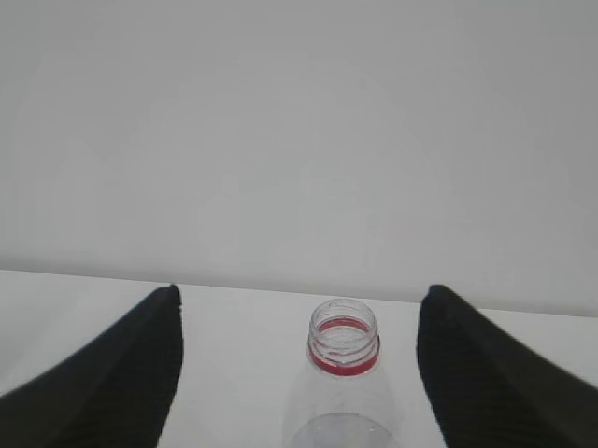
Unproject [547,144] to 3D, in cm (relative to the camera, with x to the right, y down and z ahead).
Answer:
(24.2, -6.2, 45.5)

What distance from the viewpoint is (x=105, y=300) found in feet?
1.824

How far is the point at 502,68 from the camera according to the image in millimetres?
426

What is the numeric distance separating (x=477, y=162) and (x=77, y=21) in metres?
0.426

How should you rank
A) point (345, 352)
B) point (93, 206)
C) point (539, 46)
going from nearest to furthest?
1. point (345, 352)
2. point (539, 46)
3. point (93, 206)

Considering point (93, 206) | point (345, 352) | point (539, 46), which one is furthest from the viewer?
point (93, 206)

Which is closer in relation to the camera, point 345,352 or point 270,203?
point 345,352

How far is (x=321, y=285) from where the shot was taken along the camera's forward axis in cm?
57.8

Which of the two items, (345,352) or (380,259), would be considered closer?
(345,352)

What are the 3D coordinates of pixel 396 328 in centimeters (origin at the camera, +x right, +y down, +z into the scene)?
(10.4, 13.2, 49.9)

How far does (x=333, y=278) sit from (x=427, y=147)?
20.2 centimetres

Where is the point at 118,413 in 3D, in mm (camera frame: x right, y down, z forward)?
(-31, 35, 79)

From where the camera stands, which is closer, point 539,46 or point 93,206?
point 539,46

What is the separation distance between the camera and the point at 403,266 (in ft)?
1.797

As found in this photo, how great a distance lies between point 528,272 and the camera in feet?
1.732

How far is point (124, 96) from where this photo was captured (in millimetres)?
490

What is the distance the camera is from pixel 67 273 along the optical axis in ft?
2.048

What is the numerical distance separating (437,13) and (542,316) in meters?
0.347

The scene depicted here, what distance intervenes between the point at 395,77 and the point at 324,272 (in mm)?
249

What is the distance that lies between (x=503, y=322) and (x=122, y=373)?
0.509 meters

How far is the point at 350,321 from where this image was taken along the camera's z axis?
0.645 feet

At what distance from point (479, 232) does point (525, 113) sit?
138 millimetres

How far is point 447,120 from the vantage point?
1.498 feet
